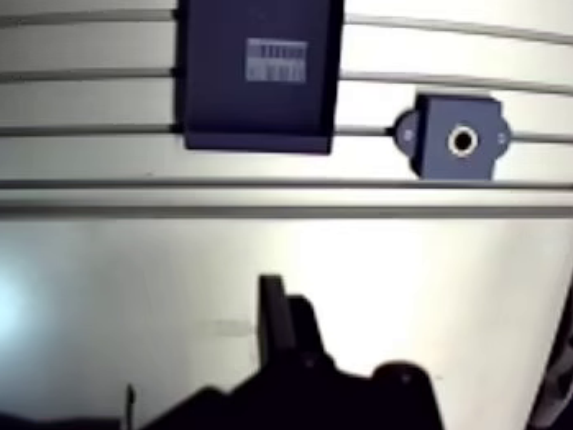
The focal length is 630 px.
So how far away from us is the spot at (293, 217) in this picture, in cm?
57.7
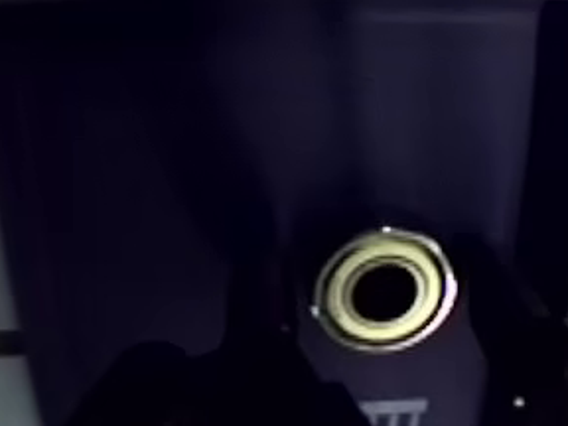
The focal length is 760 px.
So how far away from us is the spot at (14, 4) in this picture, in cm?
14.8
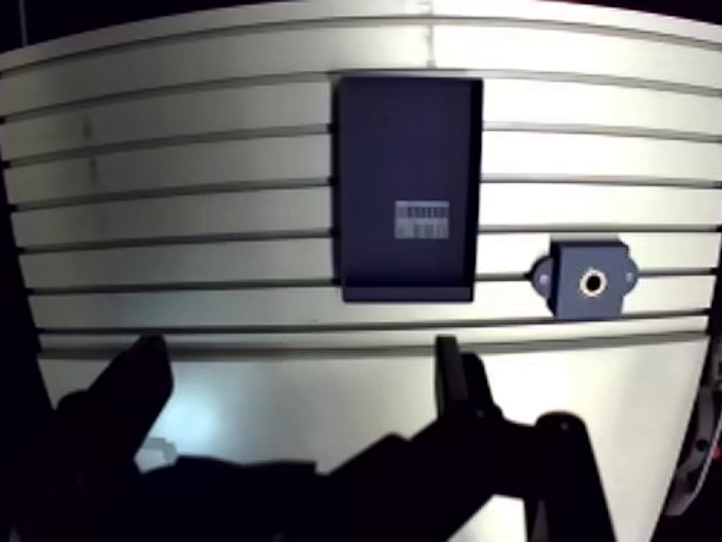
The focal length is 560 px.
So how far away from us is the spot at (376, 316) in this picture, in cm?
55.8
